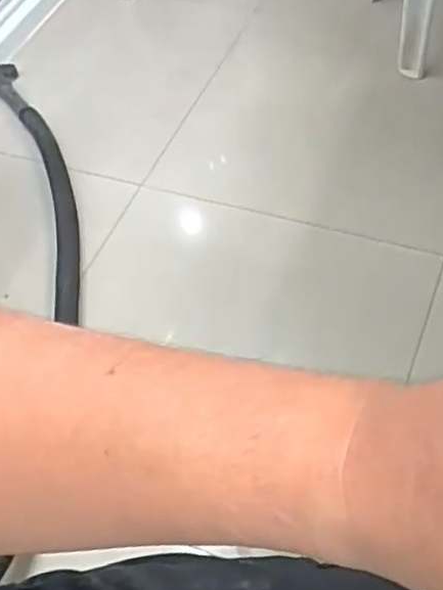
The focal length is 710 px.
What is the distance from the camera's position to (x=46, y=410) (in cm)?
23.9

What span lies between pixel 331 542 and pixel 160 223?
1304 millimetres

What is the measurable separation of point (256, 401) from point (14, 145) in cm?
145.7

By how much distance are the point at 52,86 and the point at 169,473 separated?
160.2 cm

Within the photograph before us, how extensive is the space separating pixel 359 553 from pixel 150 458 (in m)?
0.068

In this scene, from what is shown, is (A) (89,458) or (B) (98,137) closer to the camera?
(A) (89,458)

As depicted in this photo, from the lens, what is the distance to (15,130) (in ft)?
5.116

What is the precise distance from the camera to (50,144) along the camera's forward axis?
60.46 inches

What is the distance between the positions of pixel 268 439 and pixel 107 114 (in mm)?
1447

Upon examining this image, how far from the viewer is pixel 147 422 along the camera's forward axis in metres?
0.221

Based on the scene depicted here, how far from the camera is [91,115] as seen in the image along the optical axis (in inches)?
61.87

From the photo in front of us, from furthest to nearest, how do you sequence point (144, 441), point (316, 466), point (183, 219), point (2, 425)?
point (183, 219) > point (2, 425) > point (144, 441) > point (316, 466)

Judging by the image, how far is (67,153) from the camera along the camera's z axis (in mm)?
1493

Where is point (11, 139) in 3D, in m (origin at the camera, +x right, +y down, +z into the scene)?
(-0.437, -0.327, 1.560)

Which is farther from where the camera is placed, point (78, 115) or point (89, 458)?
point (78, 115)

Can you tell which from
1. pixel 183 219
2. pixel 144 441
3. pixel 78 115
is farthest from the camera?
pixel 78 115

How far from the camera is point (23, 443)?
239mm

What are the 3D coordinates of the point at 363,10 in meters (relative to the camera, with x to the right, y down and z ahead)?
(0.330, -0.657, 1.631)

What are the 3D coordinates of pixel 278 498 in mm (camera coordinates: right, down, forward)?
(16, 56, 194)

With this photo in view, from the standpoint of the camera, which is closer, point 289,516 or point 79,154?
point 289,516

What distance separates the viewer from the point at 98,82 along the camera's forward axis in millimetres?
1631

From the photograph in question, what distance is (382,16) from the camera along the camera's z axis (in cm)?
159.0

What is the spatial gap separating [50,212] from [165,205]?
322 mm
